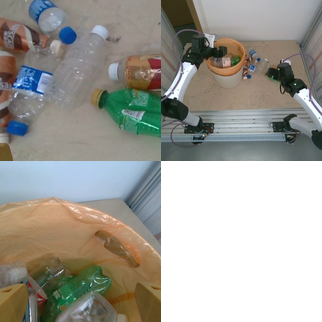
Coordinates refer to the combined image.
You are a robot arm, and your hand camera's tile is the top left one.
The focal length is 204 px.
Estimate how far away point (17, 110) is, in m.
0.34
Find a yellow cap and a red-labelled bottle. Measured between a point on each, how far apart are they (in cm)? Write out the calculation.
Yellow cap: at (96, 97), depth ≈ 32.8 cm
Red-labelled bottle: at (154, 72), depth ≈ 30.3 cm
Offset in the image plane ≈ 9.6 cm
Depth offset = 32.8 - 30.3 = 2.5 cm
Straight-line distance = √(offset in the image plane² + depth offset²) = √(9.6² + 2.5²) = 9.9 cm
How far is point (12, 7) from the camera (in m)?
0.51
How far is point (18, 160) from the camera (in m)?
0.33
